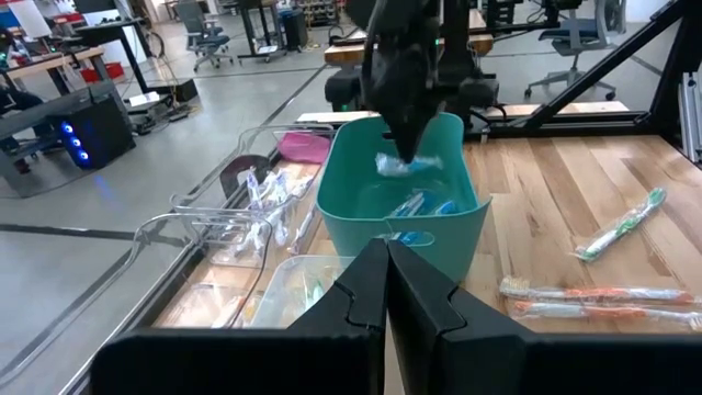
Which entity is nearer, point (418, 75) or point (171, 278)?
point (418, 75)

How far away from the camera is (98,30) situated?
330.6 cm

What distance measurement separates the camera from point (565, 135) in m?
0.706

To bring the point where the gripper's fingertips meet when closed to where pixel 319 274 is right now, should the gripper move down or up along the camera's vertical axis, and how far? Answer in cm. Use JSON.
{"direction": "down", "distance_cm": 5.9}

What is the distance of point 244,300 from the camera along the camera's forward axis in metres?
0.439

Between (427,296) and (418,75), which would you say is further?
(418,75)

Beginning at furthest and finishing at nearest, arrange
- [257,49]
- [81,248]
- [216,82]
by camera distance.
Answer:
[257,49] > [216,82] > [81,248]

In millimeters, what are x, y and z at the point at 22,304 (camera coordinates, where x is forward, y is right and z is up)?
(1753, -1649, -517)

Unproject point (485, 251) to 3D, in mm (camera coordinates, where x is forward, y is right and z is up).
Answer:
(465, 173, -67)

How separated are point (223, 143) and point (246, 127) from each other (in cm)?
33.5

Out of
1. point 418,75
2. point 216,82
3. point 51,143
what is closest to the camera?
point 418,75

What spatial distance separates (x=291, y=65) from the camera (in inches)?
200.45

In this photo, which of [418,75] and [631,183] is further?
[631,183]

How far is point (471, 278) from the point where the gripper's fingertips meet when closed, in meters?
0.357

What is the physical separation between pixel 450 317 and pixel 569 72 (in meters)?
3.963

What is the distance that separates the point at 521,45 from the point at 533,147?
423.4 cm

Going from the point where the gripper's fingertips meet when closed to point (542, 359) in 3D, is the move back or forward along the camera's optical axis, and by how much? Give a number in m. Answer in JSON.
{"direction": "back", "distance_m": 0.075}

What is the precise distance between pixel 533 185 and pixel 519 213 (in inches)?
3.28

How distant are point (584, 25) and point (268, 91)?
3.254 m

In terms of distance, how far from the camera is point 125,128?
10.588ft

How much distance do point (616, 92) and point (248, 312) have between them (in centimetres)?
361.5

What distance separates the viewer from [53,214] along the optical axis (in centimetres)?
247.6

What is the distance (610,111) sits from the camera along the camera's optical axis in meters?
0.723

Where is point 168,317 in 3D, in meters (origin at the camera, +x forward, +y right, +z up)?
(0.430, -0.226, -0.143)

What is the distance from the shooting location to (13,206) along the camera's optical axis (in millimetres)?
2630

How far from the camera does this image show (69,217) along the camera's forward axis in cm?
240.8

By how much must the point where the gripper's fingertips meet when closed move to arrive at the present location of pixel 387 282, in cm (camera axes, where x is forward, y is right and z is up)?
(-2.8, -0.2, 0.0)
